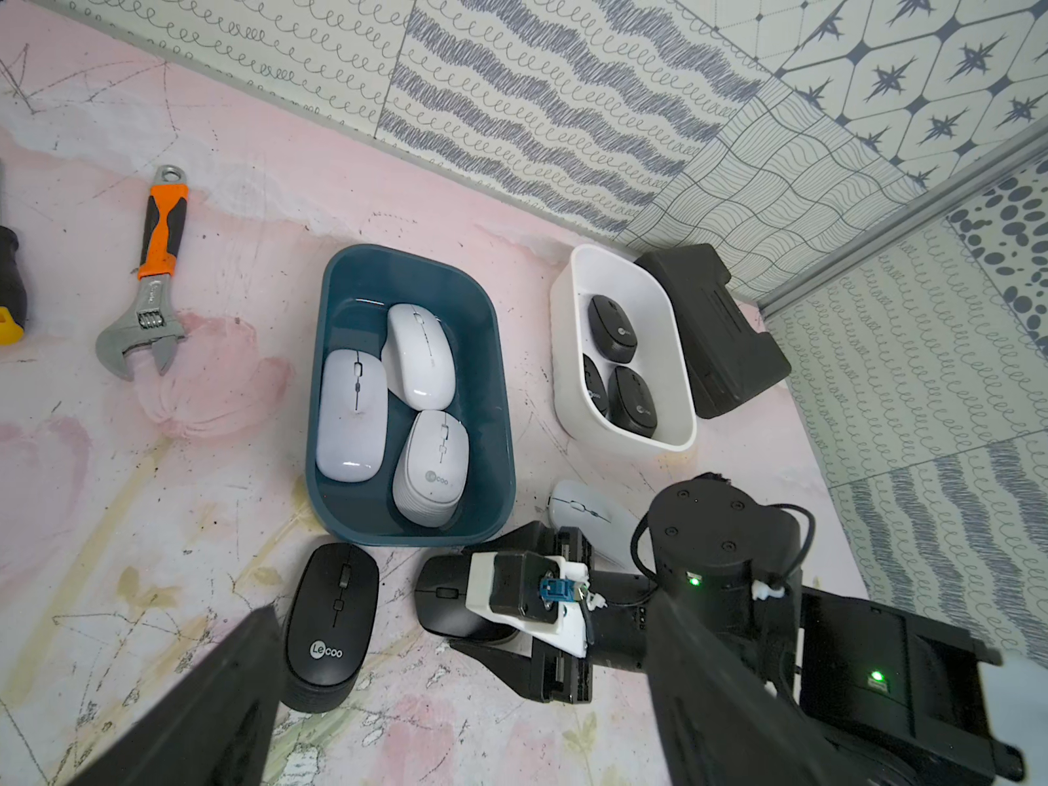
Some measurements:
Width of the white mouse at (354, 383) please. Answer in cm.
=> 5.4
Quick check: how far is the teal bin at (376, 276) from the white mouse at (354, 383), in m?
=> 0.106
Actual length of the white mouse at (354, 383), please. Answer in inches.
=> 4.2
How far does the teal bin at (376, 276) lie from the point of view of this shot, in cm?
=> 42.2
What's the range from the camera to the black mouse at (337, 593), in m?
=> 0.303
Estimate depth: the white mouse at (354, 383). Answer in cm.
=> 37.7
